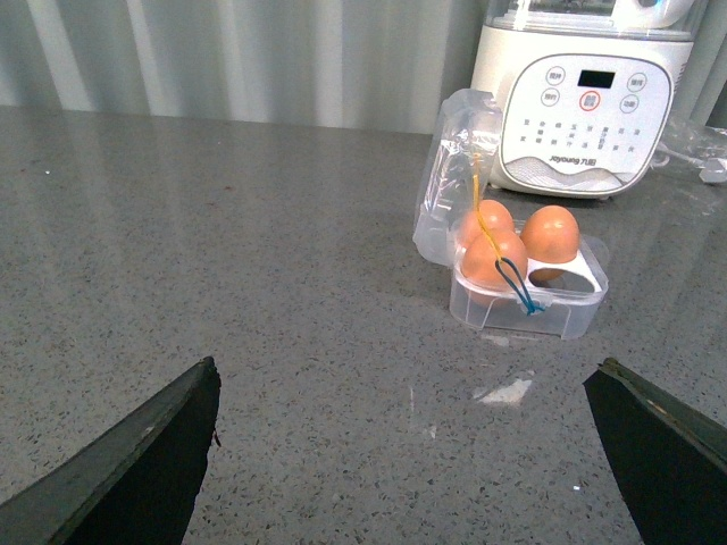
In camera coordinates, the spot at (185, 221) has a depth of 43.5 cm.
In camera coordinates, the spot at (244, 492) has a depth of 20.2 cm.
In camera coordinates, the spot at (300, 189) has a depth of 52.0 cm.
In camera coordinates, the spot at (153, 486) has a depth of 7.4 cm.
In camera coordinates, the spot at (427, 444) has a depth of 22.7 cm.
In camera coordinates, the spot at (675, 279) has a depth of 38.3 cm.
